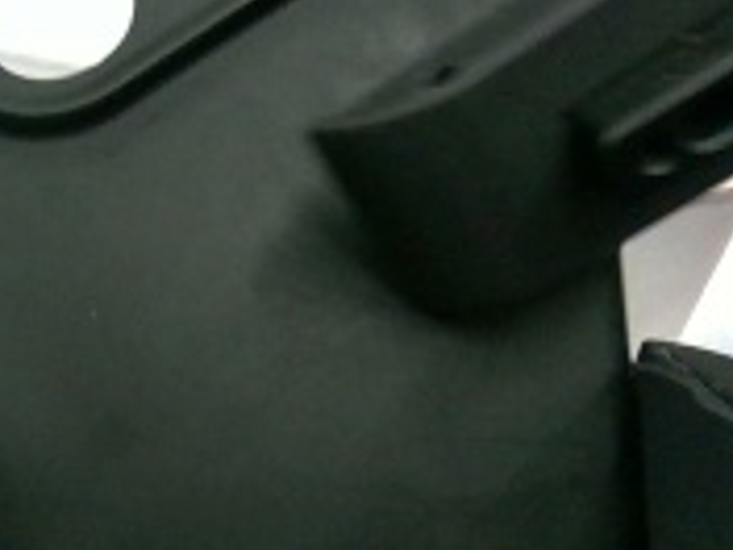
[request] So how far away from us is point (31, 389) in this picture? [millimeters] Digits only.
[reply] 88
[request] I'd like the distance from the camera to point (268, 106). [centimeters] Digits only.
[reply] 10.0
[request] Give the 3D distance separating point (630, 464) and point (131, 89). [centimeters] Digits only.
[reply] 6.4
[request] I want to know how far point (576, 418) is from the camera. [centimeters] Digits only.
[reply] 9.1
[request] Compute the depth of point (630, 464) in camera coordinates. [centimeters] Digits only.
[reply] 9.2
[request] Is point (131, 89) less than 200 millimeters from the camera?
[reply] Yes.
